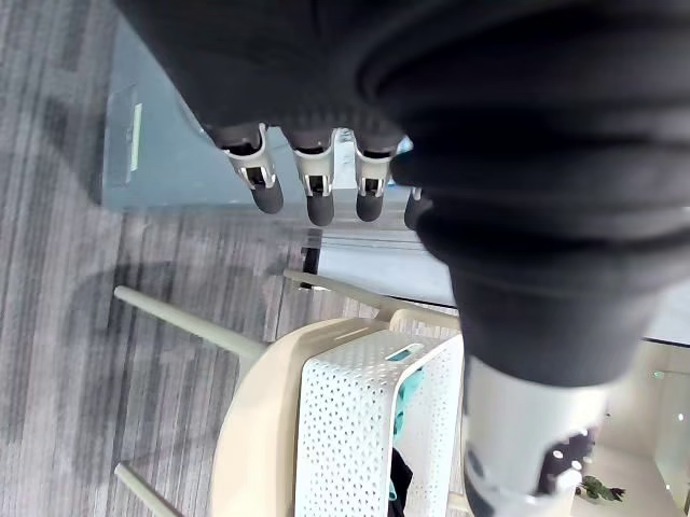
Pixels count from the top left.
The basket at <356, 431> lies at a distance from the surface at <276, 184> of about 0.286 metres.
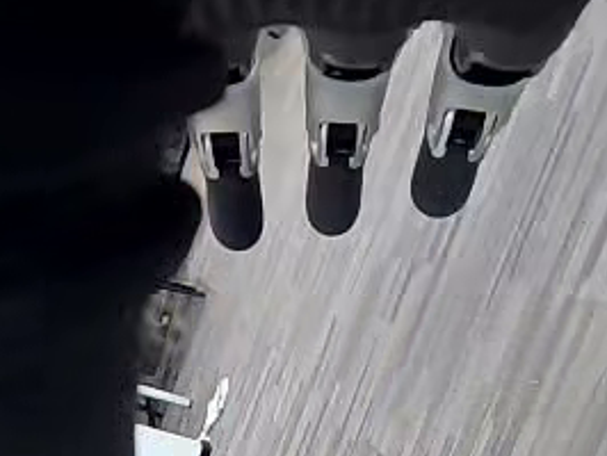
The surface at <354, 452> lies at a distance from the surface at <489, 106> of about 1.819 metres.
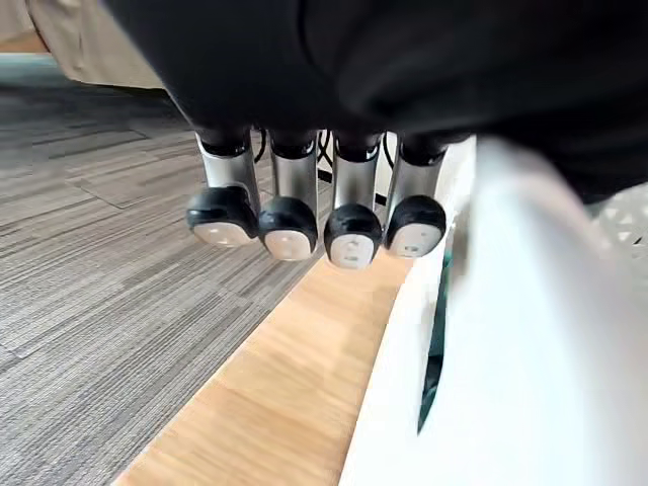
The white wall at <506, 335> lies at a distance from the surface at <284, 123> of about 0.064 metres.
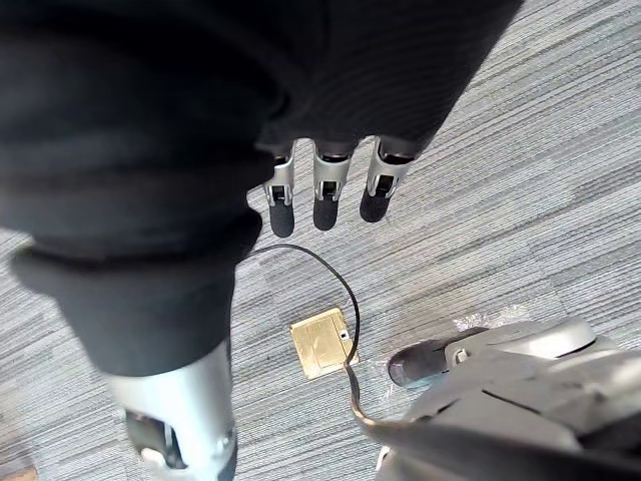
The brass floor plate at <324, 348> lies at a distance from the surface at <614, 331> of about 0.500 metres.
